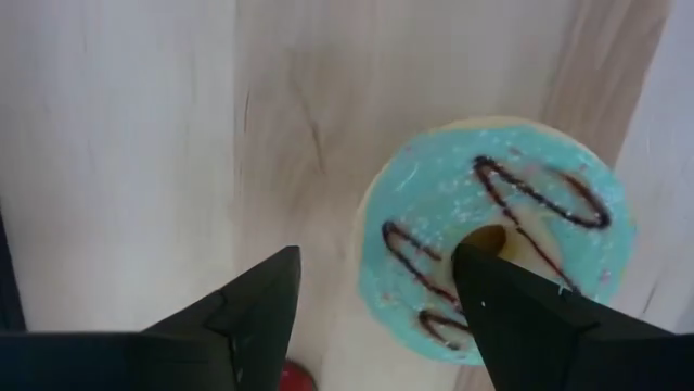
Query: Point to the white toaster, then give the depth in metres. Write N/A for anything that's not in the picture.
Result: N/A
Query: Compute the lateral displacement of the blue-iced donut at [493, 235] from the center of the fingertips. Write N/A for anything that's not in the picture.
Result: Maybe 0.033 m to the right.
